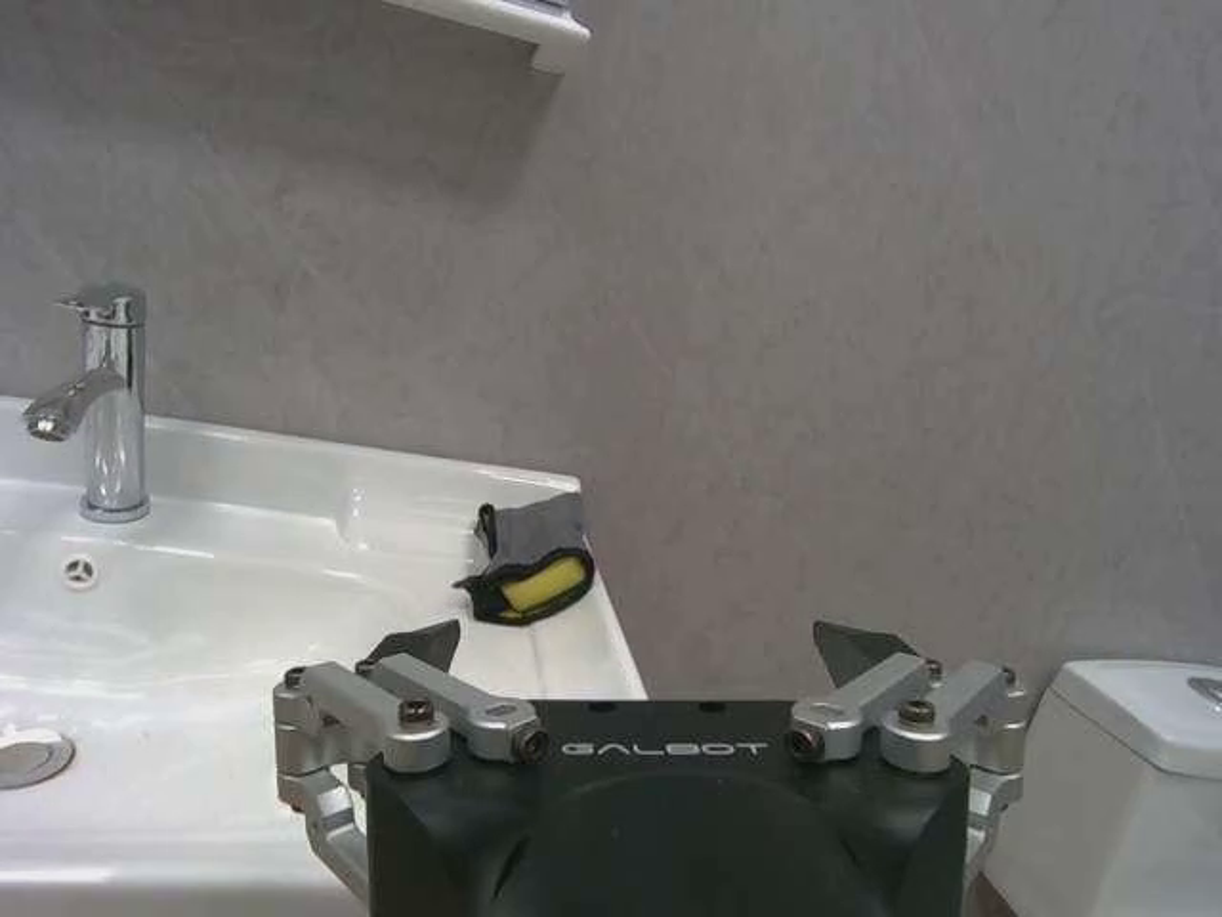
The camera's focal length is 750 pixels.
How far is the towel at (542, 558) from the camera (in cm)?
59.5
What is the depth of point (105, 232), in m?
0.626
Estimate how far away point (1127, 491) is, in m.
0.913
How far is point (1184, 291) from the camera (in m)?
0.840
